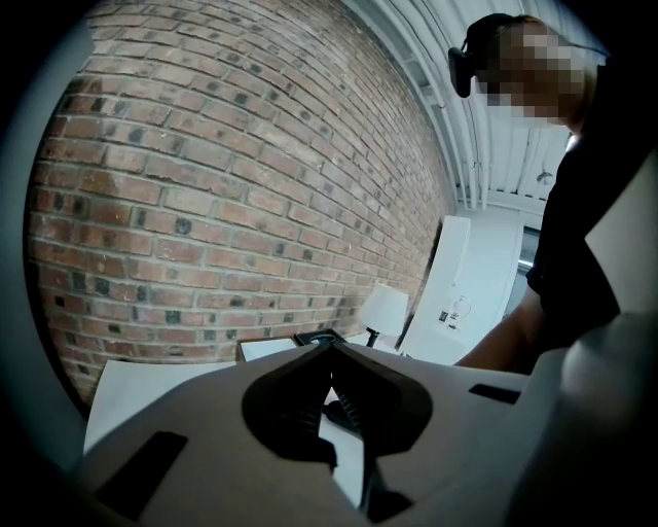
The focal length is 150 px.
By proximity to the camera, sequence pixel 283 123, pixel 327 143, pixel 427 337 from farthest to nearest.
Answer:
pixel 427 337
pixel 327 143
pixel 283 123

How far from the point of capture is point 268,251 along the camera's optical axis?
17.29 inches

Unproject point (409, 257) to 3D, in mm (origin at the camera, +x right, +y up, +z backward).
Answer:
(636, 39, -1130)

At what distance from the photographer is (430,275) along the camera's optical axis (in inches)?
56.54

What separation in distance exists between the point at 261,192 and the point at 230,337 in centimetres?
44.4

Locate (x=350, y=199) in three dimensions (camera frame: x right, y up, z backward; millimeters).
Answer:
(86, 252, -584)

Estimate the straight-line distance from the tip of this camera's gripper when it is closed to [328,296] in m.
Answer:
0.550

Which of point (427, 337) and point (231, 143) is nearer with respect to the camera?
point (231, 143)

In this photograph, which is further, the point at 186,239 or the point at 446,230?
the point at 446,230

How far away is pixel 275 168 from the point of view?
38.0 centimetres

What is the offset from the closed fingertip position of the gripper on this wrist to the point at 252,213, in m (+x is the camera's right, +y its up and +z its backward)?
(-0.210, 0.185, -0.271)

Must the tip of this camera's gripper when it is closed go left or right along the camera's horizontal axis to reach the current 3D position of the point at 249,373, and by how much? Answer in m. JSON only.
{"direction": "left", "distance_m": 0.046}

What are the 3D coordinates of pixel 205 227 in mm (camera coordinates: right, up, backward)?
(-299, 85, -315)

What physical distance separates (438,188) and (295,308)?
169.3cm

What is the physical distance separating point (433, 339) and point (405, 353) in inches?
13.59

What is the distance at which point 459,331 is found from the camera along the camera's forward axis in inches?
54.91

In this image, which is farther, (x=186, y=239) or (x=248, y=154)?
(x=248, y=154)

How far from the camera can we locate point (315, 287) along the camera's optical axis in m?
0.590

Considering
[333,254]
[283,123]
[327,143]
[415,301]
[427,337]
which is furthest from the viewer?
[415,301]

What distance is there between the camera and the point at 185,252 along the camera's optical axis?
0.974 ft

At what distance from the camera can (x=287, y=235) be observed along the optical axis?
18.22 inches

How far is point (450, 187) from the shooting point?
1.639 m

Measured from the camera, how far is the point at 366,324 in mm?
600

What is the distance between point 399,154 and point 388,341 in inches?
60.66

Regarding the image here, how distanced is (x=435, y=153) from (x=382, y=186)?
1035 mm

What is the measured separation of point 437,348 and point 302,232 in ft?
5.509

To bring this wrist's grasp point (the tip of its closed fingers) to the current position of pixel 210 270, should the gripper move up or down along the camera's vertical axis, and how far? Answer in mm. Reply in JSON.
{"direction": "up", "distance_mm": 34}
